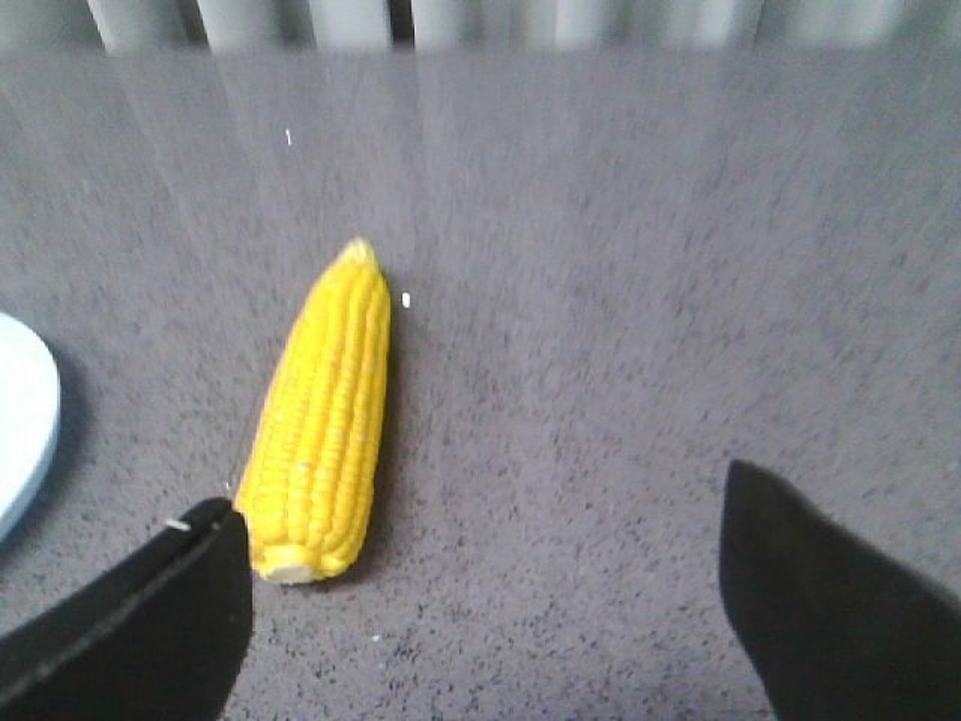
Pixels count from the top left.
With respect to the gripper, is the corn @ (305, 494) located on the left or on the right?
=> left
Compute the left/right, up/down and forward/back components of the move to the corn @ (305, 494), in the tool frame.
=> left by 6.4 cm, then down by 7.2 cm, then forward by 12.9 cm
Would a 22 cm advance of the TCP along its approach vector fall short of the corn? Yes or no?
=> no
